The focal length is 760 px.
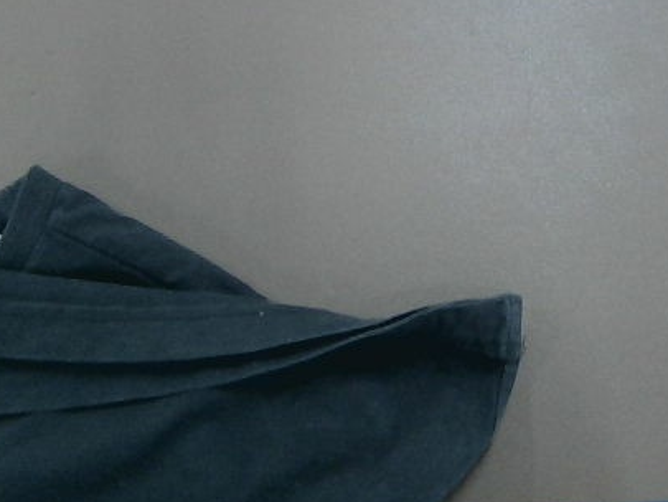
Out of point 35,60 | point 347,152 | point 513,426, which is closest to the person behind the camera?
point 513,426

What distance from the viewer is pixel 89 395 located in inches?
11.87

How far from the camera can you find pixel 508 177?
0.313 meters

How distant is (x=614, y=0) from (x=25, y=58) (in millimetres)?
268

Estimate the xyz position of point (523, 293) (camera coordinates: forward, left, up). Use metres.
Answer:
(0.300, -0.075, -0.017)

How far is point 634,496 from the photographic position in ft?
0.904

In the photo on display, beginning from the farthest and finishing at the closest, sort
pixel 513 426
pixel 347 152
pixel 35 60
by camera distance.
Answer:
pixel 35 60, pixel 347 152, pixel 513 426

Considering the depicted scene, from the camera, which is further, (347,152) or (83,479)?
(347,152)

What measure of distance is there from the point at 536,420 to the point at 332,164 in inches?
5.17

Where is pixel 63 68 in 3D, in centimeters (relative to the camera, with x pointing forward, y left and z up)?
(35.0, 12.1, 8.2)

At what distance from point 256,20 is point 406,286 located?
0.464 ft

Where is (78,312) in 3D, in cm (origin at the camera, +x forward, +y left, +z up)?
(30.9, 9.9, -2.3)

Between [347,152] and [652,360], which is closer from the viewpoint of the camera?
[652,360]

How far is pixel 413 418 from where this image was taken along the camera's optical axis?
290 mm

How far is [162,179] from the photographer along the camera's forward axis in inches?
12.99

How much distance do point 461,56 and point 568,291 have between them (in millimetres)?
113

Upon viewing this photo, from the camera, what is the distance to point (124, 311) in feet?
1.011

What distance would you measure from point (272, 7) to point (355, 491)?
21.1cm

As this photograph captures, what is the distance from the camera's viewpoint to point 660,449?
0.279 meters

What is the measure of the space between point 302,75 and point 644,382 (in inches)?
7.49

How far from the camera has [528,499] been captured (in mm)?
280

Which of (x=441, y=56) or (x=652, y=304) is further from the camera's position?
(x=441, y=56)

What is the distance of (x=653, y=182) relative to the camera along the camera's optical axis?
305 millimetres
